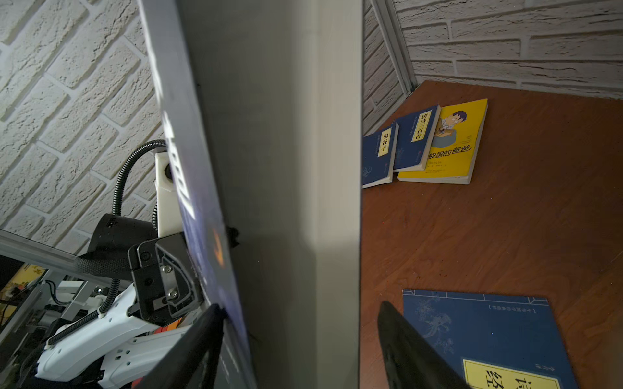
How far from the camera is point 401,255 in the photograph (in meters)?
0.45

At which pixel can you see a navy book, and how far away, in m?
(489, 336), 0.314 m

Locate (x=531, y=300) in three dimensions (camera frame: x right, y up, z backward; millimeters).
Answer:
(319, -141, -306)

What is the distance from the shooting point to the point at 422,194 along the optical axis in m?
0.48

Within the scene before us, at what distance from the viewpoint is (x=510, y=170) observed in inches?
15.85

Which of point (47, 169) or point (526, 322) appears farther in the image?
point (47, 169)

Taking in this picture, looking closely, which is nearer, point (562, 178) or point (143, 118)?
point (562, 178)

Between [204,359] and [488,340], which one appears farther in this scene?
[488,340]

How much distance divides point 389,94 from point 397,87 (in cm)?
3.4

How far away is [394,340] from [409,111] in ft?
2.23

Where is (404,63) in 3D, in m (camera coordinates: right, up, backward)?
(0.306, 0.369, -0.666)

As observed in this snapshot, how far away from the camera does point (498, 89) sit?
0.50m

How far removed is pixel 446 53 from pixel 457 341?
59.2 cm

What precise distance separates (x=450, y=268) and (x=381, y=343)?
1.232 ft

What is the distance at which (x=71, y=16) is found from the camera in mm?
435

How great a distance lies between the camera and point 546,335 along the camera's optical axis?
0.28 meters

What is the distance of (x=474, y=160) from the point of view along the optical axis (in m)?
0.45

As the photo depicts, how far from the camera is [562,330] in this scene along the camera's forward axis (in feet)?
0.91
